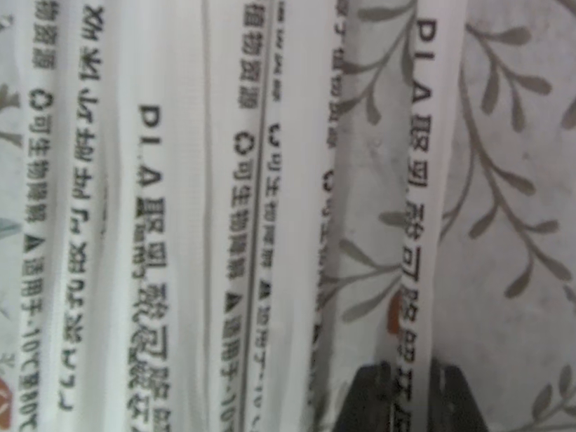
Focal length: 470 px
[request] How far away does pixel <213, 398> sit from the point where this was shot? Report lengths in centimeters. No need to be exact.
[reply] around 12cm
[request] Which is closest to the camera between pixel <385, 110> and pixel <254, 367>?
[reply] pixel <385, 110>
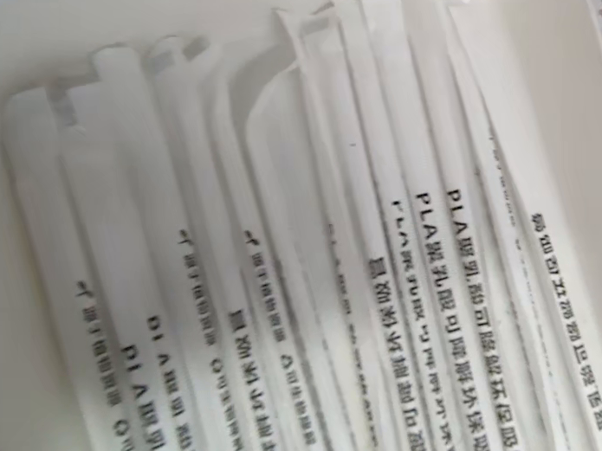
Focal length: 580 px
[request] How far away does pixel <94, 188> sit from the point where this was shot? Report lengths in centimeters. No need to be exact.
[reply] around 18cm
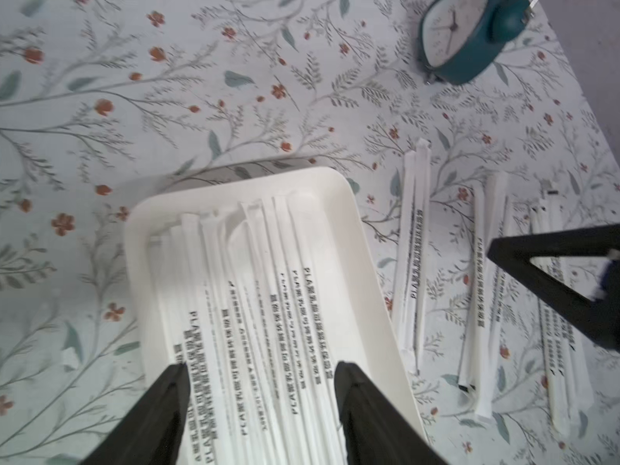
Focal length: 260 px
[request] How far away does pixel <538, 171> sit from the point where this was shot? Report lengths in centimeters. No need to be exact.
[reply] around 40cm
